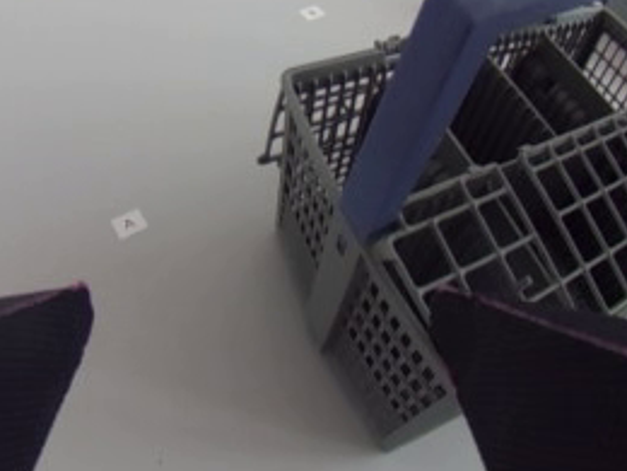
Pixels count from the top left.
<question>How far back from the lens is the surface at (102, 404) (cm)? Leave out the unit.</question>
<answer>25.2</answer>
<question>Depth order question: does the basket located at (551, 184) come after the surface at (420, 121) going away from the camera? Answer yes or no.</question>
<answer>yes</answer>
<question>Please tell me whether the surface at (18, 252) or the surface at (466, 334) is farther from the camera.</question>
<answer>surface at (18, 252)</answer>
